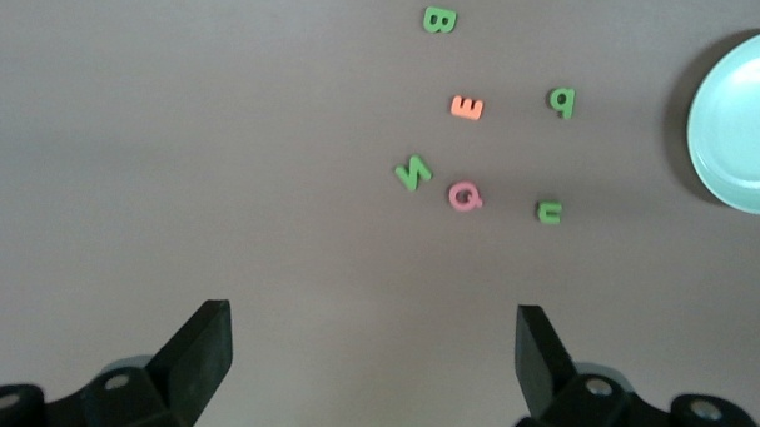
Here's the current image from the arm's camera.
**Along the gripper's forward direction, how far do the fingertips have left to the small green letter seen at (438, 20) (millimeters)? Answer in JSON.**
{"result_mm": 352}

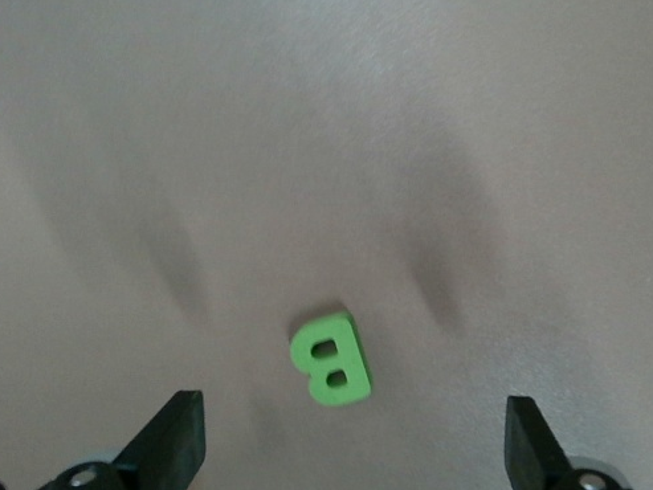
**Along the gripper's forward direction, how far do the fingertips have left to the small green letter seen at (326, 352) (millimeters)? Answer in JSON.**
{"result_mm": 27}

